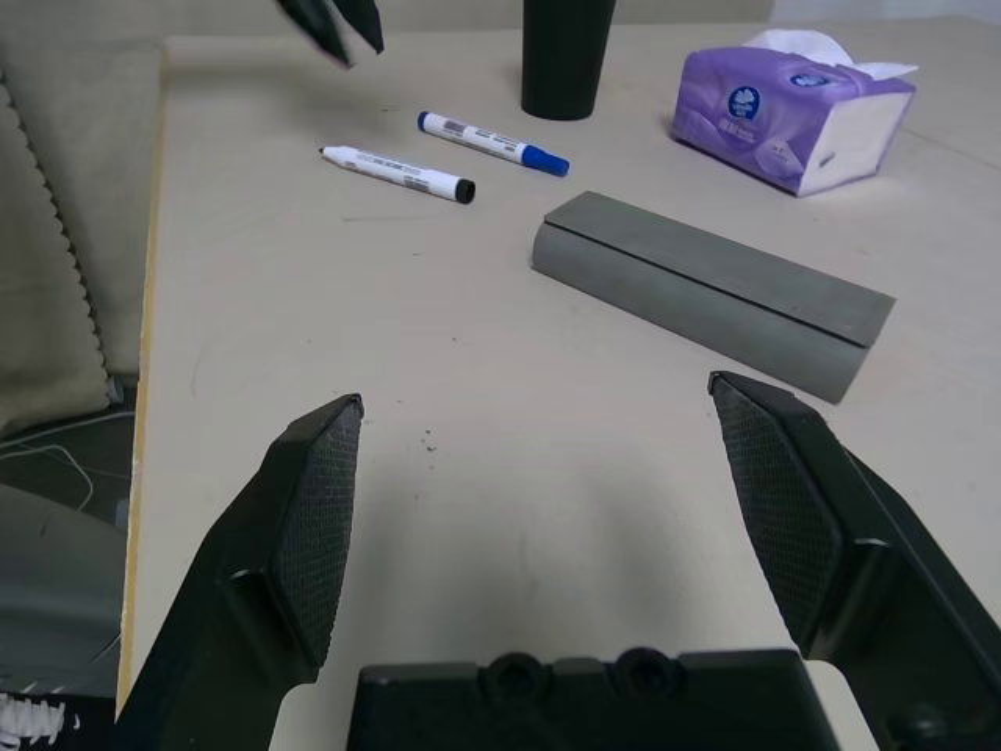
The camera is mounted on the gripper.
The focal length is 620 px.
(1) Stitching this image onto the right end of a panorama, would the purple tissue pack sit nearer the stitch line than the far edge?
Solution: No.
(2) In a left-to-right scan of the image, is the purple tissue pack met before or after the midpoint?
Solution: After.
